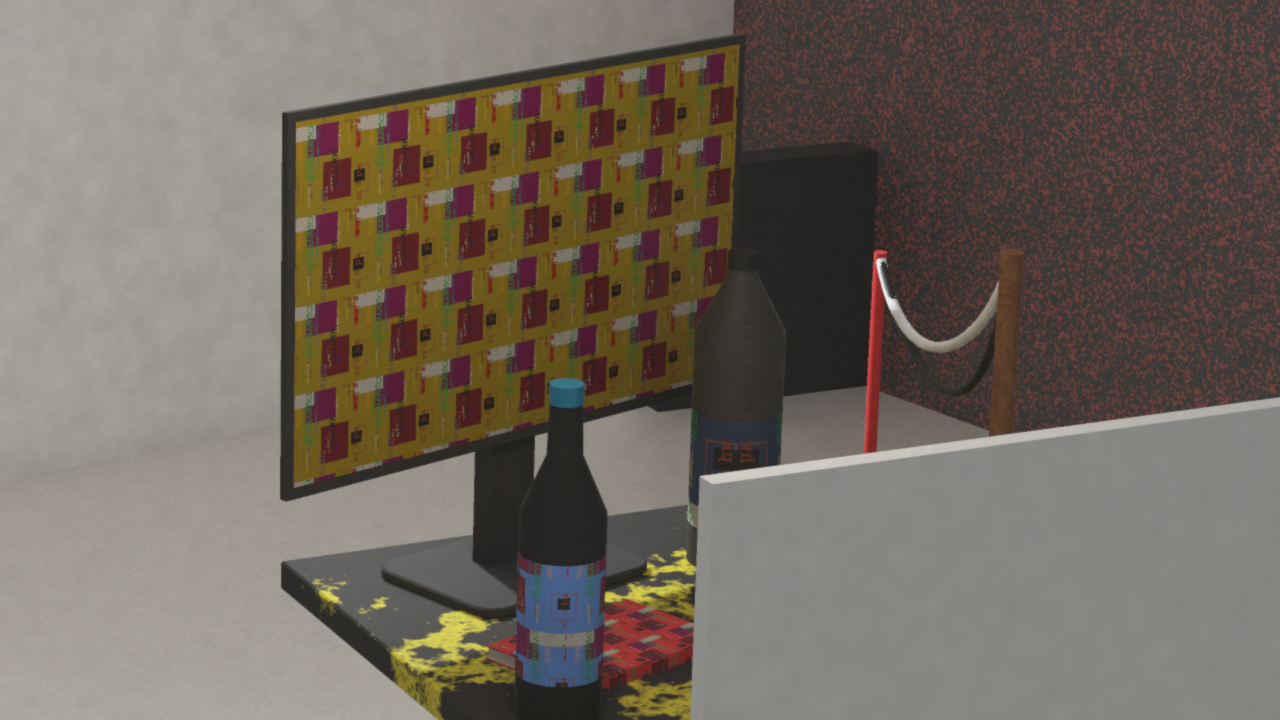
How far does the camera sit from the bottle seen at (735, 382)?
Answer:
3.5 meters.
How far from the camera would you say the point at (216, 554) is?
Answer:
5.8 meters.
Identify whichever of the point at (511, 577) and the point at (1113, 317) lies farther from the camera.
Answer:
The point at (1113, 317).
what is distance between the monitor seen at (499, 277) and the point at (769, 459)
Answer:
0.3 meters.
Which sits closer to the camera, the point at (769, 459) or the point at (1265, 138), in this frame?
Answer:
The point at (769, 459).
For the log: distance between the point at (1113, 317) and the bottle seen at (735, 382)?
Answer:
2.8 meters.
